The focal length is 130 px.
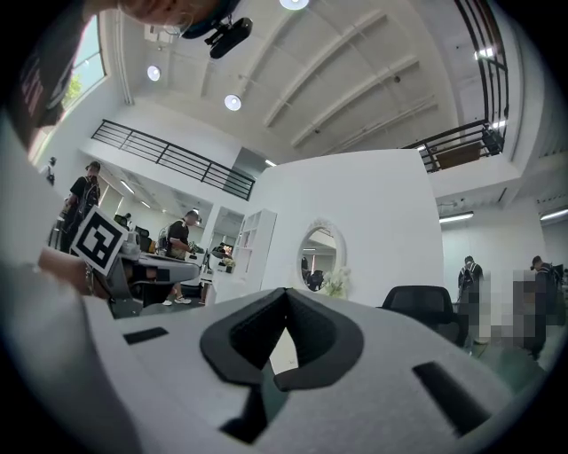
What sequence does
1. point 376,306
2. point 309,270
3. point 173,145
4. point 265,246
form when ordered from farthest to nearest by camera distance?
point 173,145
point 265,246
point 309,270
point 376,306

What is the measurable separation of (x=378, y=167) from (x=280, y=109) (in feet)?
15.947

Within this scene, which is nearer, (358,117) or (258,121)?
(358,117)

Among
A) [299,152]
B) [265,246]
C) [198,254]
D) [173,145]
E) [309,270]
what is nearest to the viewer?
[309,270]

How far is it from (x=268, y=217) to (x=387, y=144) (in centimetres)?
494.1

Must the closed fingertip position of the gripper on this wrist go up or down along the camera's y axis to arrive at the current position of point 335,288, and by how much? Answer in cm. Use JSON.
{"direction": "down", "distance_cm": 37.4}

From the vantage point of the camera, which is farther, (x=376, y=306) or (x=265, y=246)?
(x=265, y=246)

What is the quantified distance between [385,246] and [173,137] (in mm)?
5958

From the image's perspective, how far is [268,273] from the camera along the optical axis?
5.772ft

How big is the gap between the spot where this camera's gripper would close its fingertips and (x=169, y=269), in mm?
155

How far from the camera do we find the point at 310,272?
1.189 metres

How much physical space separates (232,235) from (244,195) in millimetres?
2144

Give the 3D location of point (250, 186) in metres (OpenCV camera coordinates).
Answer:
(-1.218, -1.247, 4.437)

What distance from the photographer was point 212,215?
3.547 m

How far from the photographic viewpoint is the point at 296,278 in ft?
3.967

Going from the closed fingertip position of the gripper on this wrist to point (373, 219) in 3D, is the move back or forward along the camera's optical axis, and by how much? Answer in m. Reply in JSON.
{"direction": "forward", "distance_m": 0.755}

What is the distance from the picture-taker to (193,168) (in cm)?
348.3

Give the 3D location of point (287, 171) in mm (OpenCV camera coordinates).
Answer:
(38, -971, 2432)

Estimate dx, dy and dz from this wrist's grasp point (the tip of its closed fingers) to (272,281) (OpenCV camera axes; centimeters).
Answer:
(-17.1, 70.0, 150.8)

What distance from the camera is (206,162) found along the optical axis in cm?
372.8

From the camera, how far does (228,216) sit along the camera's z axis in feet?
15.310

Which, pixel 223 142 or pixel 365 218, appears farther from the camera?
pixel 223 142

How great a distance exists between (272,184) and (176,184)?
282.5 cm

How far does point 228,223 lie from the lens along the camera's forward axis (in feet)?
16.669

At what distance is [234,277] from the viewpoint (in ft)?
6.463

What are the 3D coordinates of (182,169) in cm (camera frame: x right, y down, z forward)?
(-315.2, -161.2, 330.3)

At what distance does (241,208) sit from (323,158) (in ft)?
10.142
